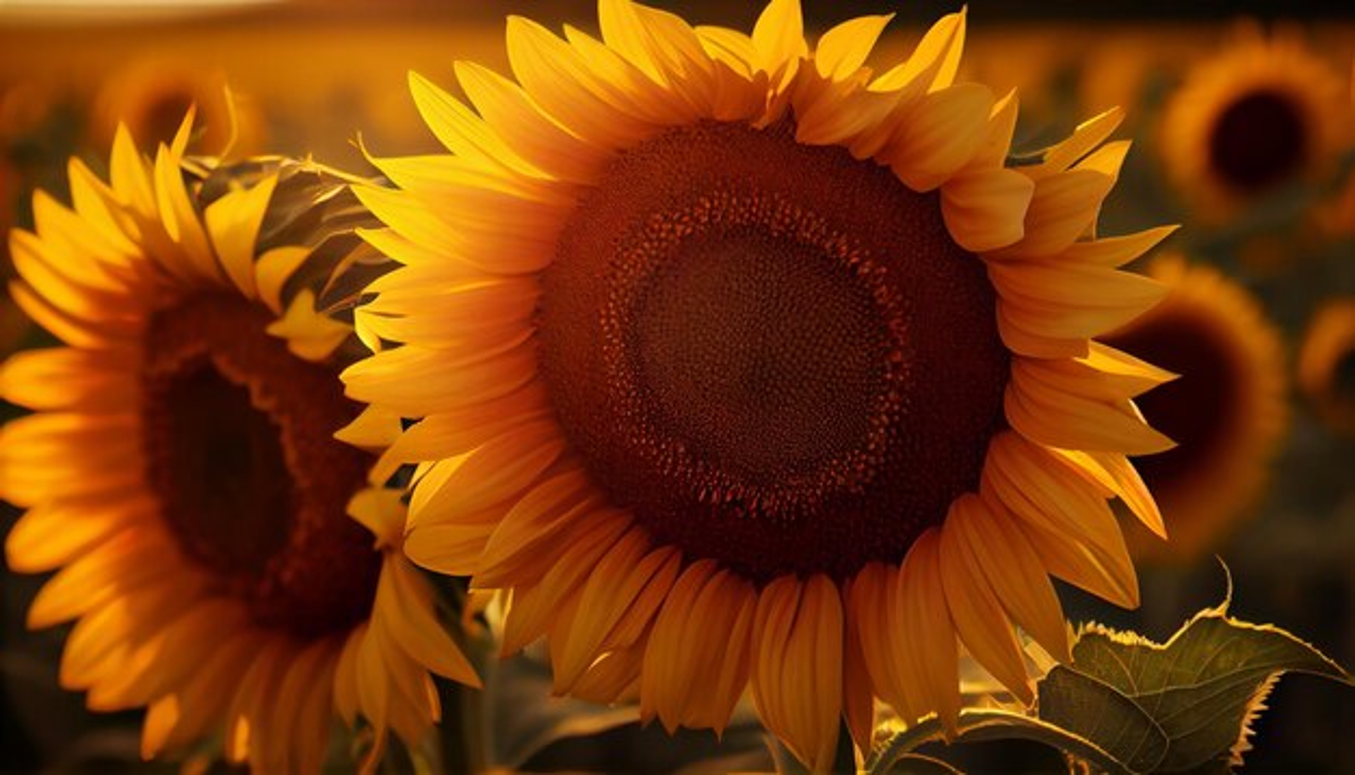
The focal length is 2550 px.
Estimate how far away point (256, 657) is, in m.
0.847
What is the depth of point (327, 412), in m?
0.795
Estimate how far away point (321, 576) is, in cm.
80.6
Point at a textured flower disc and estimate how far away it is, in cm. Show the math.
Location: (769, 349)
Endpoints: (583, 202), (955, 496)
Span in the image = sqrt((955 - 583)^2 + (496 - 202)^2) = 474 px
Actual span ≈ 13.7 cm
Depth = focal length * actual span / span in the image = 2550 * 13.7 / 474 = 73.7 cm
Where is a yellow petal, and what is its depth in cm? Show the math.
Location: (979, 605)
Endpoints: (951, 505), (1024, 702)
Span in the image = sqrt((1024 - 951)^2 + (702 - 505)^2) = 210 px
Actual span ≈ 5.9 cm
Depth = focal length * actual span / span in the image = 2550 * 5.9 / 210 = 71.6 cm
